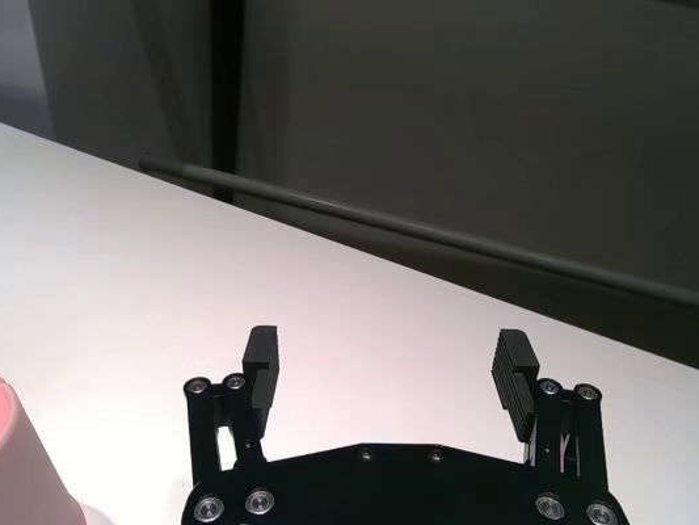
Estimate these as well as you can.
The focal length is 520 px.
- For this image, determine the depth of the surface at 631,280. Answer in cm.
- The distance from the camera to the surface at 631,280 is 70.1 cm.
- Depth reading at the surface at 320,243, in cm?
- The surface at 320,243 appears at a camera distance of 43.7 cm.
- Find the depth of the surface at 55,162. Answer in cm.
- From where the picture was taken, the surface at 55,162 is about 49.0 cm away.
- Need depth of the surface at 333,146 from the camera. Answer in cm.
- The surface at 333,146 is at a depth of 91.0 cm.
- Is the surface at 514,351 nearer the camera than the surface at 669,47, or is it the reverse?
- Between the surface at 669,47 and the surface at 514,351, the nearer to the camera turns out to be the surface at 514,351.
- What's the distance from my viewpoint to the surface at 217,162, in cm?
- From the lens, the surface at 217,162 is about 102.4 cm away.
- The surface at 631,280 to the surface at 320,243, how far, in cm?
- A straight line from the surface at 631,280 to the surface at 320,243 would be 49.0 cm long.
